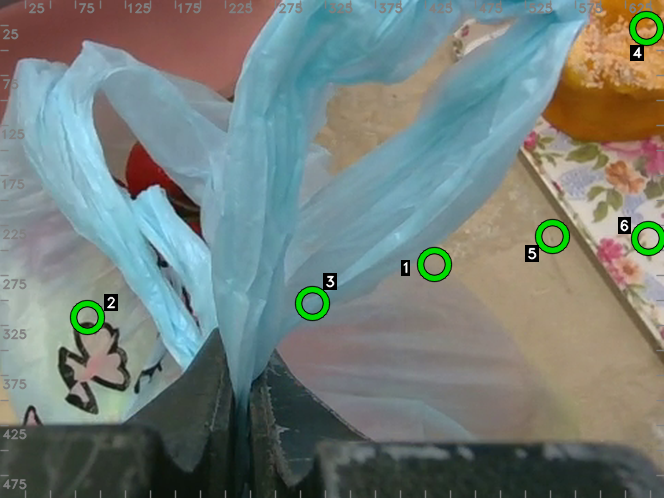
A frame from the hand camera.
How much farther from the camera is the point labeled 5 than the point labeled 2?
Subtracting the depth of the point labeled 2 from that of the point labeled 5 gives 15.1 centimetres.

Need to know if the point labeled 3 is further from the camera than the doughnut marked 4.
No.

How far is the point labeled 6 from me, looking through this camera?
The distance between the lens and the point labeled 6 is 41.0 centimetres.

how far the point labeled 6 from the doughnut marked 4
Taking depth into account, the point labeled 6 and the doughnut marked 4 are 12.9 centimetres apart.

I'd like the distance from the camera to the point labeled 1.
From where the picture was taken, the point labeled 1 is about 41.8 centimetres away.

